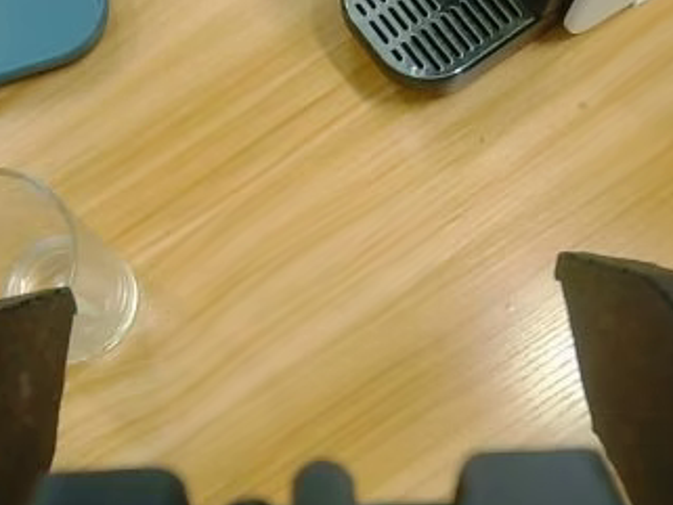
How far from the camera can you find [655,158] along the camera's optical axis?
0.337m

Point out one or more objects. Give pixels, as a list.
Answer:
- glass (13, 258)

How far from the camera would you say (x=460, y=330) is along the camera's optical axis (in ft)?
1.029

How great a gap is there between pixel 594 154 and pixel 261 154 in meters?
0.175

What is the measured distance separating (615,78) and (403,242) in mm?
144

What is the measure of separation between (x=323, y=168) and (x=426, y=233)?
0.064 m

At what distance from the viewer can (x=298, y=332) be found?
1.030ft

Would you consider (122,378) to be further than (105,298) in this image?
Yes

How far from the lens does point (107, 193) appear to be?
334 millimetres

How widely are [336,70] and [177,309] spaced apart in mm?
155

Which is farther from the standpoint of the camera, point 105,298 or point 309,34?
point 309,34

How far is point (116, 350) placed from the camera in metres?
0.312

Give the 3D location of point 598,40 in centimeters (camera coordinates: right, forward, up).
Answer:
(14.0, 35.5, 11.2)

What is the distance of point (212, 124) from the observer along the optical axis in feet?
1.130

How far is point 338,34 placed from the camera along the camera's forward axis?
35.8 cm

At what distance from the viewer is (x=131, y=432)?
0.986ft

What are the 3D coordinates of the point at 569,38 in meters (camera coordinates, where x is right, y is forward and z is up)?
(0.124, 0.355, 0.113)
